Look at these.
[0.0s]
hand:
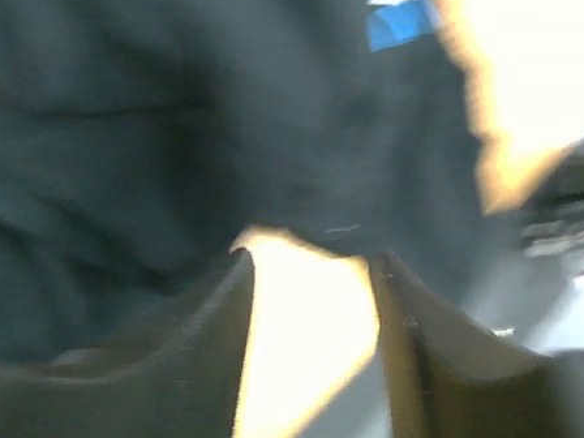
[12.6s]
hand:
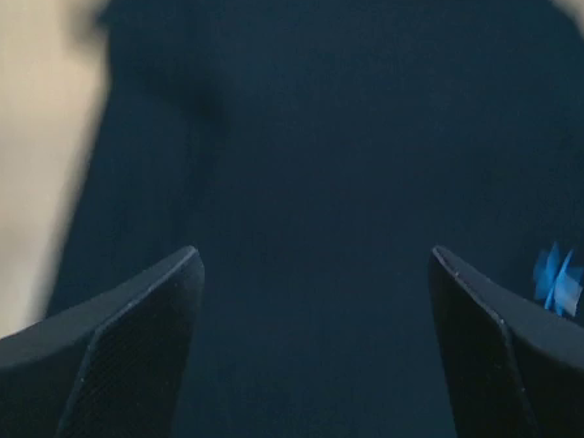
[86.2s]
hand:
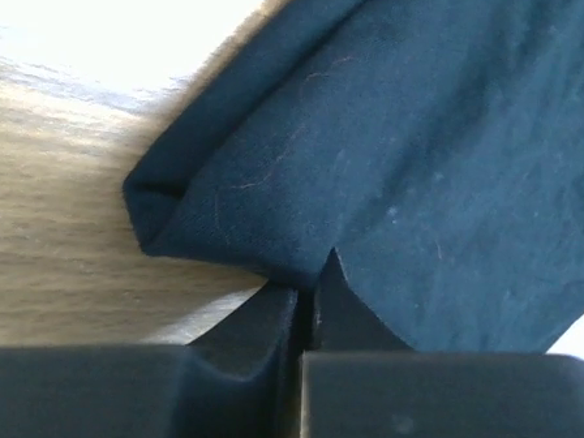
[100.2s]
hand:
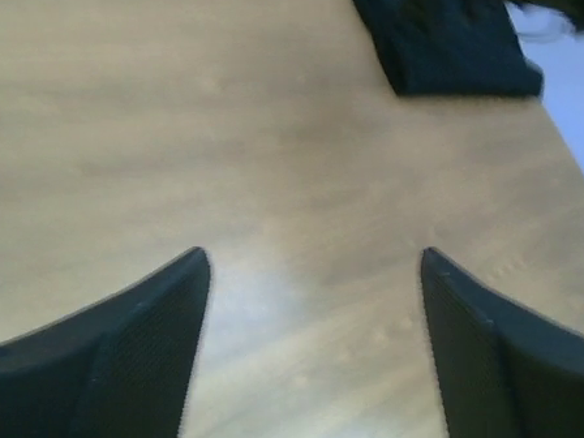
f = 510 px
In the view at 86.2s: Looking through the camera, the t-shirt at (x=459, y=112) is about sixteen centimetres away.
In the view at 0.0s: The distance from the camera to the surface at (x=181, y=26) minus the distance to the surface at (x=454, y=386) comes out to twelve centimetres.
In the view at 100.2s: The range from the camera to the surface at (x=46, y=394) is seven centimetres.
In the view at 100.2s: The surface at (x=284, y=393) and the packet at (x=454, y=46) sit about fifty-four centimetres from each other.
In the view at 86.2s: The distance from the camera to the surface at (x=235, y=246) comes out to thirteen centimetres.
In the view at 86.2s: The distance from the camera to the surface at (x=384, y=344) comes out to eight centimetres.
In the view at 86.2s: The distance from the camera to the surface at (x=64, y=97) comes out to nine centimetres.
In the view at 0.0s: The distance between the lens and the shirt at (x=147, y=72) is twenty-one centimetres.
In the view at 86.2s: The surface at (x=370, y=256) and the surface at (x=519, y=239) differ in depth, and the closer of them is the surface at (x=370, y=256).
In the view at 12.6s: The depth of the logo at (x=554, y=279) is forty-six centimetres.
